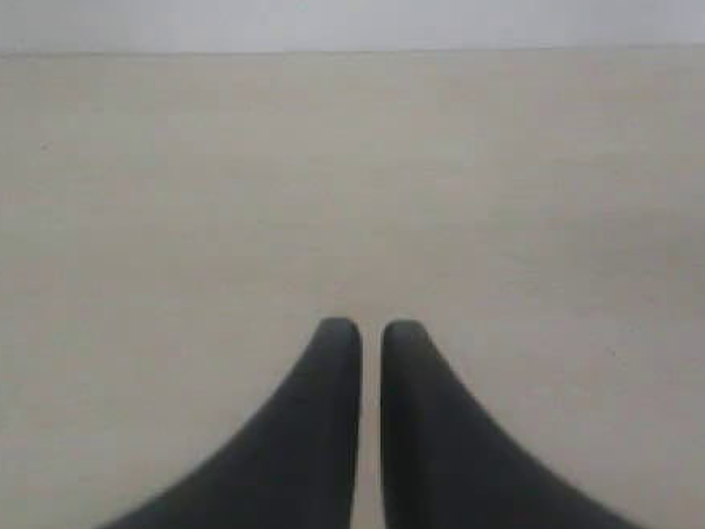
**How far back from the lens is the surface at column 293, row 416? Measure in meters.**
Estimated at 0.087 m.

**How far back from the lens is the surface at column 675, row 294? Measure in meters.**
Estimated at 0.402 m.

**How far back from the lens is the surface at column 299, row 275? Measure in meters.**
Estimated at 0.426 m.

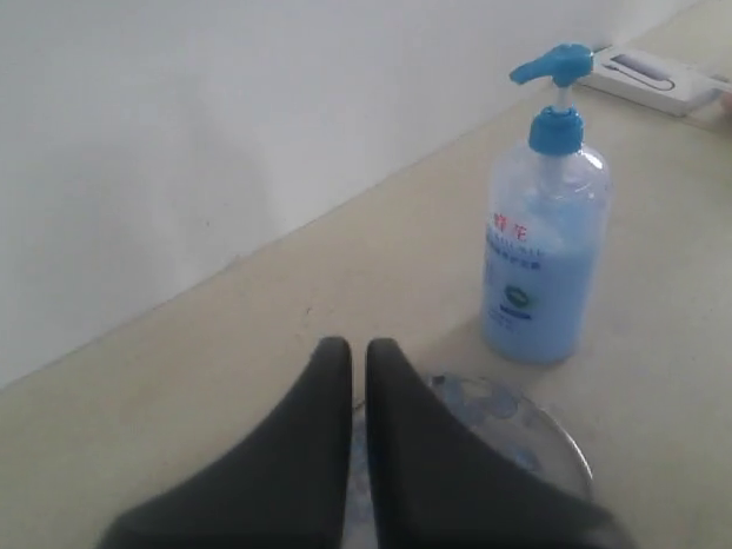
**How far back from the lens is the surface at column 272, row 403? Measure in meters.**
Estimated at 0.515 m.

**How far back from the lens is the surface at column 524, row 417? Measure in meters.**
Estimated at 0.475 m.

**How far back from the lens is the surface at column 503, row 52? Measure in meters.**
Estimated at 0.747 m.

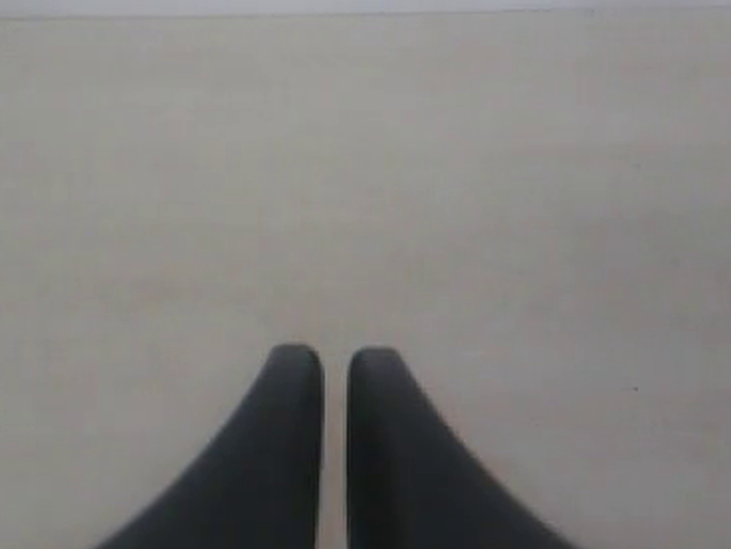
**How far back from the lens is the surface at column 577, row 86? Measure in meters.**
Estimated at 0.576 m.

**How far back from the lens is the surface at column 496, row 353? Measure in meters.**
Estimated at 0.393 m.

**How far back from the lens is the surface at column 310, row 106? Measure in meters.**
Estimated at 0.560 m.

